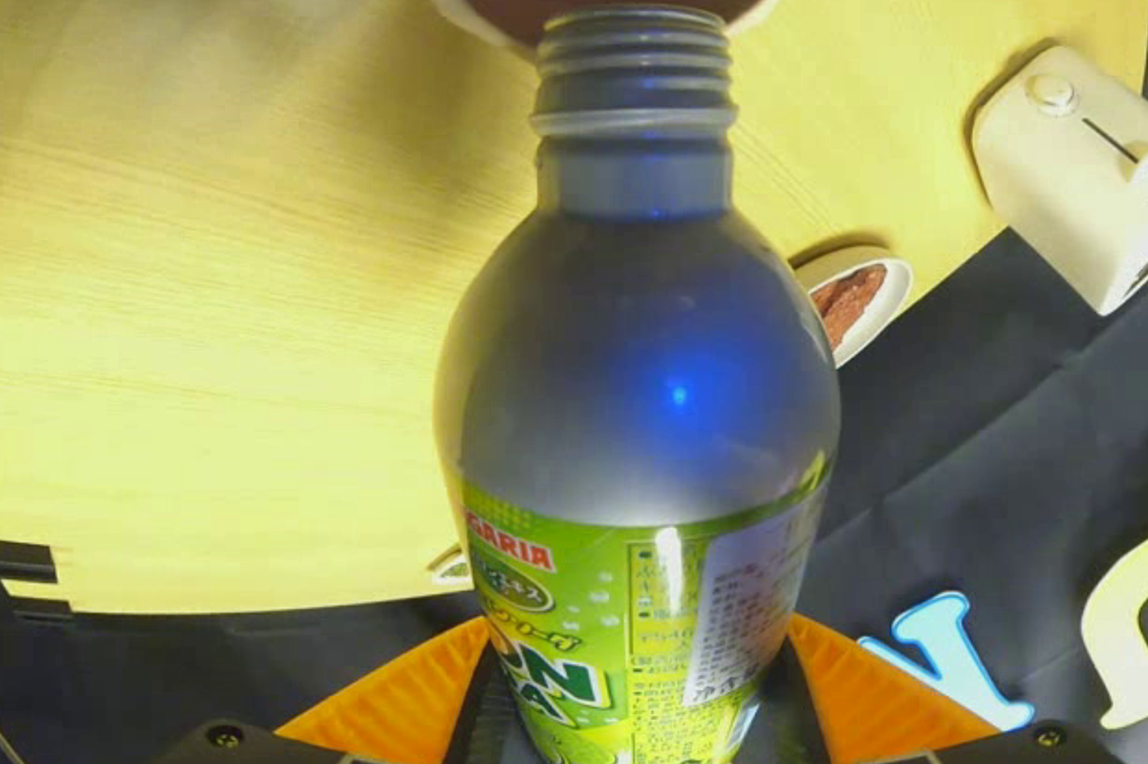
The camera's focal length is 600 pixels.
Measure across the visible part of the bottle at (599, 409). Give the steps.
Physical size ~ 5.7 cm
Edges: (440, 451), (828, 350)
Size in the image = sqrt((828 - 440)**2 + (451 - 350)**2) = 401 px
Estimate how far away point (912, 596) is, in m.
0.658
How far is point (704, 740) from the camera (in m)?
0.114
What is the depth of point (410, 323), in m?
0.306
